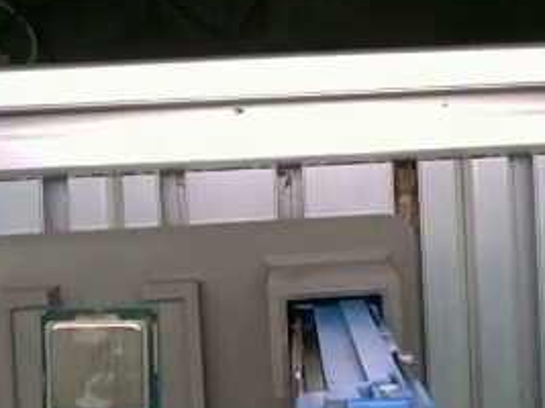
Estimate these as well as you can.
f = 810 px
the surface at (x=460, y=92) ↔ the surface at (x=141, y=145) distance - 4.4 in
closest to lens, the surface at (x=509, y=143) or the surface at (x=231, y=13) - the surface at (x=509, y=143)
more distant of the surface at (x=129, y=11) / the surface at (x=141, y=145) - the surface at (x=129, y=11)
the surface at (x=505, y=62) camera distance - 10.6 in
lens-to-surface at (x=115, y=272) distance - 10.7 in
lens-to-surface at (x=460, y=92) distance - 10.8 in
